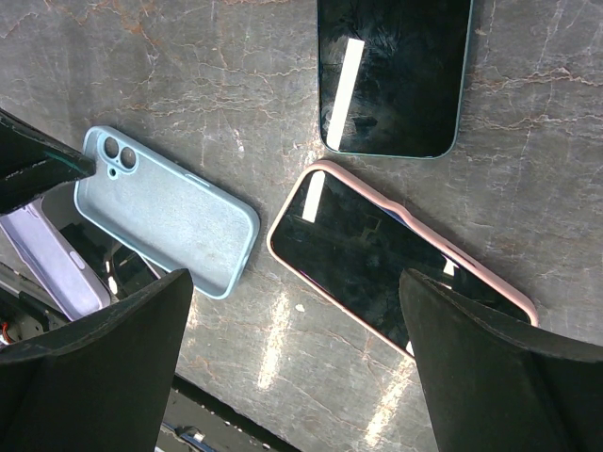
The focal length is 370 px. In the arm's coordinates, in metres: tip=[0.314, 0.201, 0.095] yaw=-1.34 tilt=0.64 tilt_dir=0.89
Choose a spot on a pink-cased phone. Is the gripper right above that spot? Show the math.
Pink-cased phone: at (465, 261)
Where the gripper would land: (348, 221)
Gap right in the picture: about 0.064 m
Gap up in the picture: about -0.013 m
Picture right, in the arm's axes = (cos(yaw), sin(yaw)) = (cos(-1.34), sin(-1.34)) = (0.229, -0.973)
Picture up, in the arm's axes = (-sin(yaw), cos(yaw)) = (0.973, 0.229)
Move = gap right * picture right + gap up * picture up = 0.064 * (0.229, -0.973) + (-0.013) * (0.973, 0.229) = (0.002, -0.065) m
New position = tip + move = (0.314, 0.201) + (0.002, -0.065) = (0.316, 0.136) m
Length of the move = sqrt(0.002^2 + (-0.065)^2) = 0.065 m
Lined up (within 0.02 m)? 0.065 >= 0.02, so no
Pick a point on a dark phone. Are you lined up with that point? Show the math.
Dark phone: at (392, 54)
Where the gripper would land: (348, 221)
Gap right in the picture: about 0.017 m
Gap up in the picture: about 0.086 m
Picture right, in the arm's axes = (cos(yaw), sin(yaw)) = (cos(-1.34), sin(-1.34)) = (0.229, -0.973)
Picture up, in the arm's axes = (-sin(yaw), cos(yaw)) = (0.973, 0.229)
Move = gap right * picture right + gap up * picture up = 0.017 * (0.229, -0.973) + 0.086 * (0.973, 0.229) = (0.088, 0.003) m
New position = tip + move = (0.314, 0.201) + (0.088, 0.003) = (0.402, 0.204) m
Length of the move = sqrt(0.088^2 + 0.003^2) = 0.088 m
Lined up (within 0.02 m)? 0.088 >= 0.02, so no
